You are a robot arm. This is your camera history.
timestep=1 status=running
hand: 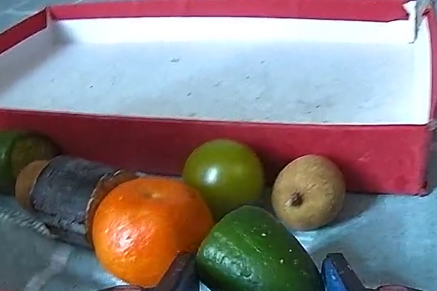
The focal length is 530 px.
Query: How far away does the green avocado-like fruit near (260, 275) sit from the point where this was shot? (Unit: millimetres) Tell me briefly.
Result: That's 125 mm.
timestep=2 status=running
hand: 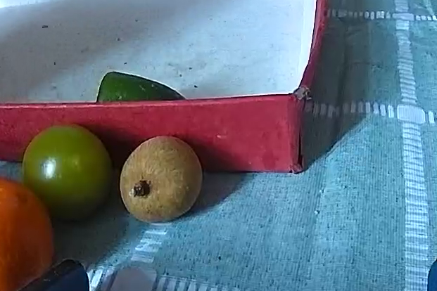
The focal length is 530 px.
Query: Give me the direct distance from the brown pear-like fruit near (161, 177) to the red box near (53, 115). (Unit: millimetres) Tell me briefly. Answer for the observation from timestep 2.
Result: 52 mm or so.
